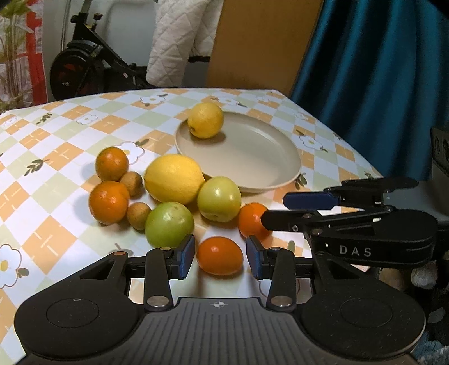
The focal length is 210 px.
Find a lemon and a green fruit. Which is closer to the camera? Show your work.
Lemon: pixel (173, 178), depth ≈ 20.3 cm
Green fruit: pixel (169, 222), depth ≈ 16.9 cm
Comparison: 16.9 < 20.3
Answer: green fruit
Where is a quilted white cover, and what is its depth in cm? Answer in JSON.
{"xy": [186, 24], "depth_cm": 60.6}
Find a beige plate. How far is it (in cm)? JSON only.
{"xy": [250, 152], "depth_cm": 32.8}
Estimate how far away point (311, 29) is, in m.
0.492
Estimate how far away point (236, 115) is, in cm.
36.9
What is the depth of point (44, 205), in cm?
18.8
